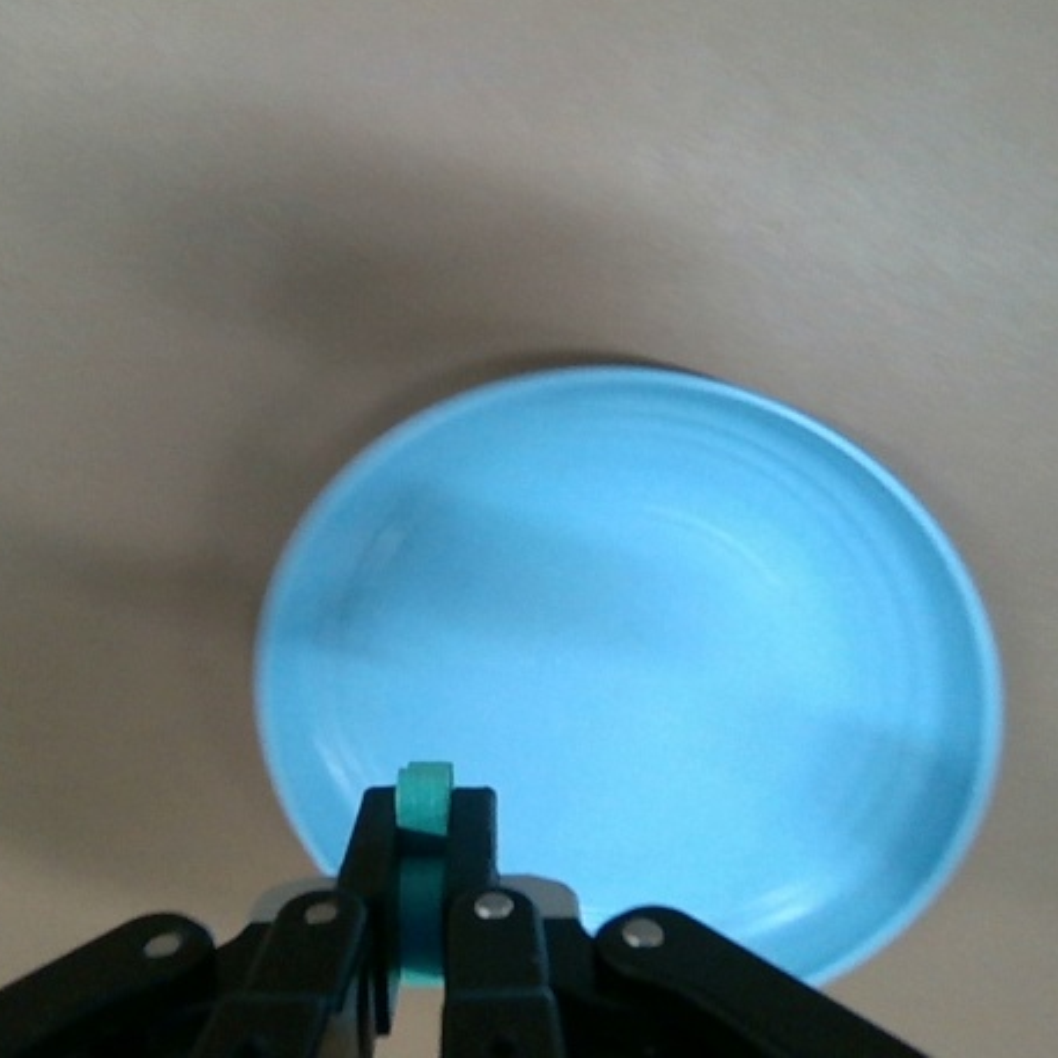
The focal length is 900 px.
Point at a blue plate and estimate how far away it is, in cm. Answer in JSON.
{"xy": [630, 593], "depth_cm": 24.5}
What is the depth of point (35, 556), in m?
0.278
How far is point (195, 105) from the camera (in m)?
0.233
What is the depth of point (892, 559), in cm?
23.0
